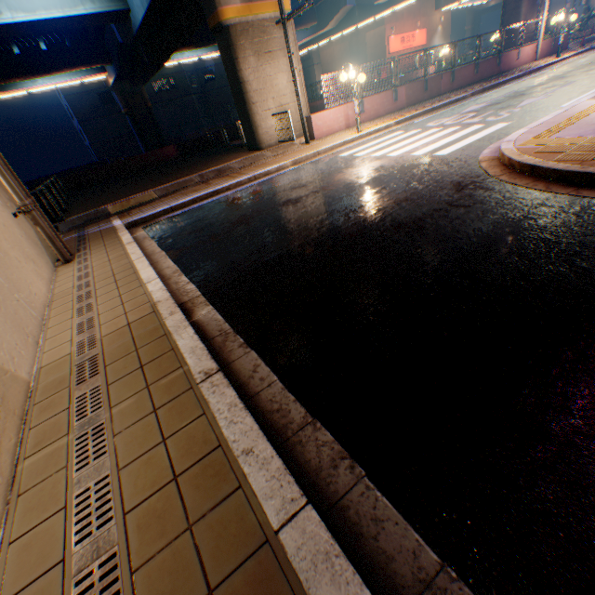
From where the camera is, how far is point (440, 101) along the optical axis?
14750 millimetres

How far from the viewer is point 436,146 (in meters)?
8.47

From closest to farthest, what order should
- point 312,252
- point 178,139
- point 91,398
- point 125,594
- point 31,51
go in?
1. point 125,594
2. point 91,398
3. point 312,252
4. point 31,51
5. point 178,139

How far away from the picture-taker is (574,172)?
14.6 feet

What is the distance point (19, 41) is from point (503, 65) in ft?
108

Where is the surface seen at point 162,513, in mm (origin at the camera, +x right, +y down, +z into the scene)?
(-816, 1303, 1794)

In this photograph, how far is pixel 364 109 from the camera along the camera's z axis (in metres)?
14.2

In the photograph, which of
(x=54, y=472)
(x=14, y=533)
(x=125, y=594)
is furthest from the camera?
(x=54, y=472)

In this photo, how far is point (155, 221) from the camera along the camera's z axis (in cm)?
881

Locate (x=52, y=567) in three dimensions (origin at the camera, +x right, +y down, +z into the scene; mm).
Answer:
(-1393, 1535, 1691)

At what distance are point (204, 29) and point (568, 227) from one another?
35.9 m

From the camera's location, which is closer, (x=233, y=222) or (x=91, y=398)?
(x=91, y=398)

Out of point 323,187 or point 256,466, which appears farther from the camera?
point 323,187

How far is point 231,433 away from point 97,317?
123 inches

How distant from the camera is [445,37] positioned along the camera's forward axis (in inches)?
1543

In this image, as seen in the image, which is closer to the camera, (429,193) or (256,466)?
(256,466)

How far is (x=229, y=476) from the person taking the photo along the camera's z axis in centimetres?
188

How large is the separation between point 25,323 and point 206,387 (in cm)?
300

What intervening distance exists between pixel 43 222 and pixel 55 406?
5.15m

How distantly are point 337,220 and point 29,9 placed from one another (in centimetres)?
2079

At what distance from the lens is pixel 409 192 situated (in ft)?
19.4

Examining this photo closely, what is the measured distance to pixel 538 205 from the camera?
426cm

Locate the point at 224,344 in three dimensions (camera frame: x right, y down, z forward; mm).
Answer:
(-811, 522, 3307)
